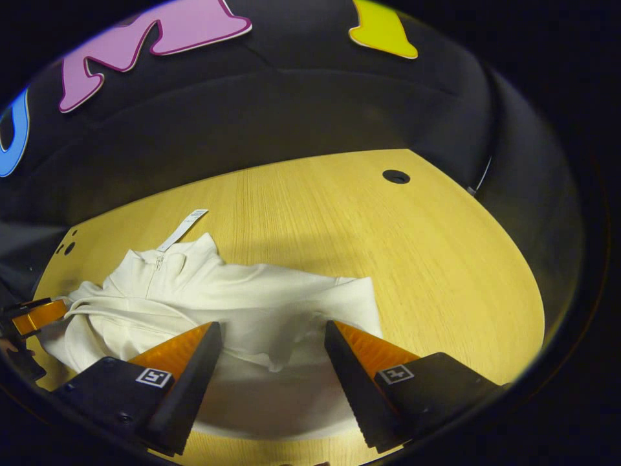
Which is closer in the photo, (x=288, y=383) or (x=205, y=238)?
(x=288, y=383)

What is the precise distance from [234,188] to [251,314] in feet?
0.988

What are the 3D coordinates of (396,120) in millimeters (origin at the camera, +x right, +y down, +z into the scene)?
(227, -307, 412)

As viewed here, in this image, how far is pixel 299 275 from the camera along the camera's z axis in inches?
8.50

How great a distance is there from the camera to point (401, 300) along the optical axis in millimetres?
201

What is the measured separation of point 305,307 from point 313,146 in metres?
0.397

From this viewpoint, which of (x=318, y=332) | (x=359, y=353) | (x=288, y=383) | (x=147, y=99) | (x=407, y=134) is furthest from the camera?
(x=407, y=134)

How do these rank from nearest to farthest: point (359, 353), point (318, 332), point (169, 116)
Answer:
point (359, 353)
point (318, 332)
point (169, 116)

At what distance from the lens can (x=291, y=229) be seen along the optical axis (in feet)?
0.957

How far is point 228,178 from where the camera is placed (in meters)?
0.420

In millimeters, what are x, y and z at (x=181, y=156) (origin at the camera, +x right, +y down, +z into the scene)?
(-266, -190, 353)

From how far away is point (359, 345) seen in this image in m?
0.109

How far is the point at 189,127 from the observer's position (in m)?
0.307

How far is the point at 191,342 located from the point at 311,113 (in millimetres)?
448

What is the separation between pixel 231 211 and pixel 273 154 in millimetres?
192

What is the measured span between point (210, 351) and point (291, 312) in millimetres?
91

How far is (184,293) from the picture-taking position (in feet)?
0.654

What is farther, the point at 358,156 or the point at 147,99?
the point at 358,156

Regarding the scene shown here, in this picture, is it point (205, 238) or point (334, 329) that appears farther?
point (205, 238)

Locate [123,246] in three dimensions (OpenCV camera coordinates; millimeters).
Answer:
(-359, 29, 283)

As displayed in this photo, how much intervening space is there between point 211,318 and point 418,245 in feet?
0.888

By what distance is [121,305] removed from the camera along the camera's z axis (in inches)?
7.14

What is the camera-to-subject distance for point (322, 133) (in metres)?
0.415
